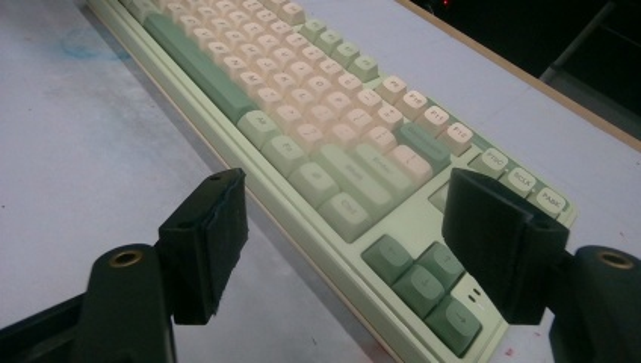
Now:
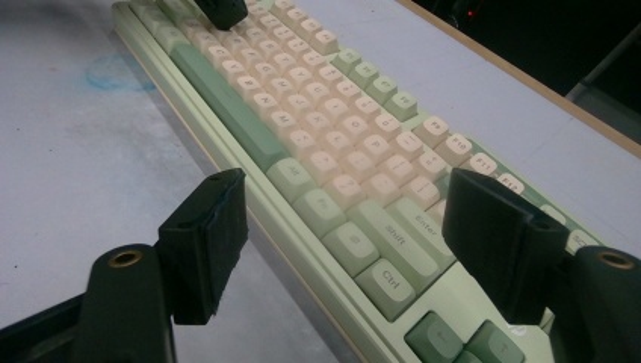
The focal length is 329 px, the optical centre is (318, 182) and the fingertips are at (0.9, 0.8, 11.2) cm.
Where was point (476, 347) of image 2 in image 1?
[425, 260]
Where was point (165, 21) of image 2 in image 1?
out of view
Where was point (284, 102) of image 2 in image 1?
[253, 64]
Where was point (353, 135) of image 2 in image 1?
[317, 92]
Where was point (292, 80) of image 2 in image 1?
[260, 46]
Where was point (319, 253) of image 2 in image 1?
[290, 195]
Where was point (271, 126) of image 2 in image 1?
[240, 84]
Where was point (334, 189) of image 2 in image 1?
[298, 136]
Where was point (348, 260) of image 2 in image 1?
[311, 194]
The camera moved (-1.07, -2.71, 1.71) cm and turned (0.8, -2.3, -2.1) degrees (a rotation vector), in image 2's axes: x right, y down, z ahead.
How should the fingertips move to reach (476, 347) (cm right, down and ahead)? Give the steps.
Match in image 1: (425, 260)
Lens distortion: small
With the camera's turn undone = (425, 260) rotated by (-0.8, 2.3, 2.1) degrees = (437, 270)
Parallax in y = 270 − 347 = -77 px
Pixels from centre = 270 − 182 = 88 px
Depth = (focal length × move down − pixels from centre × move ahead) / parallax = (329 × (-2.71) − 88 × 1.71) / (-77) = (-891.59 − 150.48) / (-77) = -1042.07 / (-77) = 13.5 cm
Right of the camera = (x − centre x) × depth / focal length = (476 − 318) × 13.5 / 329 = 6.5 cm
Down from the camera = (y − centre y) × depth / focal length = (347 − 182) × 13.5 / 329 = 6.8 cm
From the fingertips = (right, down, depth) − fingertips = (6.5, 6.8, 13.5) − (0.9, 0.8, 11.2) = (5.6, 6.0, 2.3) cm
Between the fingers? no
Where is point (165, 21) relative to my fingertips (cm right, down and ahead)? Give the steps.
Match in image 1: out of view, so can't triangulate
Estimated depth ≈ 23.3 cm
Right of the camera ≈ -11.0 cm
Down from the camera ≈ -11.5 cm
From the fingertips = (right, down, depth) − fingertips = (-11.0, -11.5, 23.3) − (0.9, 0.8, 11.2) = (-11.9, -12.3, 12.1) cm
Between the fingers? no
